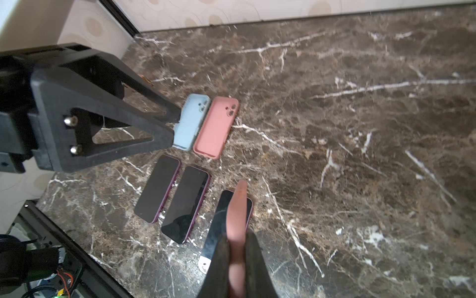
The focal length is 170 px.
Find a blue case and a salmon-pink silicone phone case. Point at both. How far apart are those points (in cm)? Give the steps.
Blue case: at (194, 110), depth ≈ 45.7 cm
Salmon-pink silicone phone case: at (210, 141), depth ≈ 40.5 cm
Gap in the image plane ≈ 9.8 cm
Depth gap = 45.7 − 40.5 = 5.2 cm
Total distance = √(gap in the image plane² + depth gap²) = √(9.8² + 5.2²) = 11.1 cm
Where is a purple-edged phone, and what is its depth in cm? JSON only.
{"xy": [177, 224], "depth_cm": 35.5}
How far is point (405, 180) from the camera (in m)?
0.262
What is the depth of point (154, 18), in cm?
66.5
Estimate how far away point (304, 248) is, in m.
0.274
